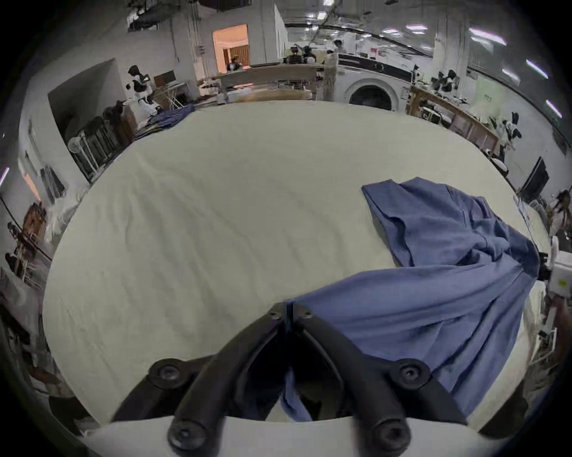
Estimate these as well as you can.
estimated depth of the spot at pixel (320, 253)	18.8cm
camera-nearest of the spot at pixel (140, 272) and the spot at pixel (141, 231)	the spot at pixel (140, 272)
the spot at pixel (158, 350) depth estimate	11.9cm
the spot at pixel (326, 248) depth from viewpoint	19.1cm
distance from camera to the spot at pixel (340, 120)	45.4cm
